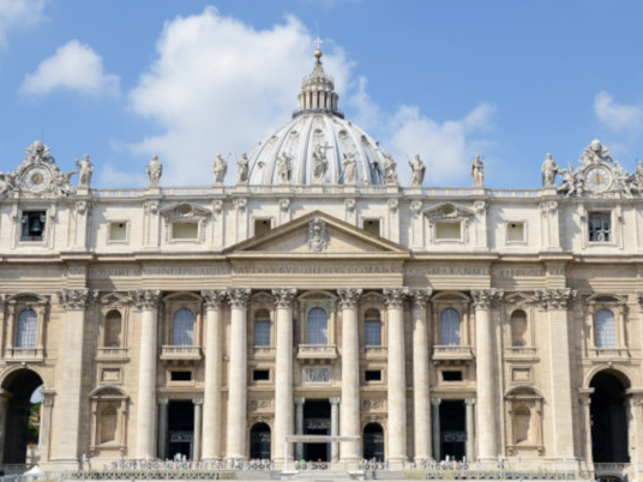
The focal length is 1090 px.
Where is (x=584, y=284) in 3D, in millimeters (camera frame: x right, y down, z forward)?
(18123, 3014, 74773)

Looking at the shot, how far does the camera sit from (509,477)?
209 feet

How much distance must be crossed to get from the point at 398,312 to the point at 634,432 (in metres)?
17.5

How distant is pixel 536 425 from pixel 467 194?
1635cm

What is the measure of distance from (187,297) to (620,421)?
104 ft

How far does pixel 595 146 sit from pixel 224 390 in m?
31.4

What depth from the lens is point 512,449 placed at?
235 feet

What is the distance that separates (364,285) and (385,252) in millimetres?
2684

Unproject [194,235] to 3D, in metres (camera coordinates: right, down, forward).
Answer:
(-8.81, -0.38, 75.64)

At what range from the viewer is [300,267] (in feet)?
241

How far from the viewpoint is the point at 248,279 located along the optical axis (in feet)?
240

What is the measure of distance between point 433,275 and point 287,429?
14.4m

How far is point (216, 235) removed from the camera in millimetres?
74579

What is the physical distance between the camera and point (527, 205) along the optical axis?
7597 cm

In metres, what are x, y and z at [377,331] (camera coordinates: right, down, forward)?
(3.80, 6.17, 74.05)

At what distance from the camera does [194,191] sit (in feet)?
248

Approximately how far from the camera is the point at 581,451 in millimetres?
71900

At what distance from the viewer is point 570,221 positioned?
76.0 m
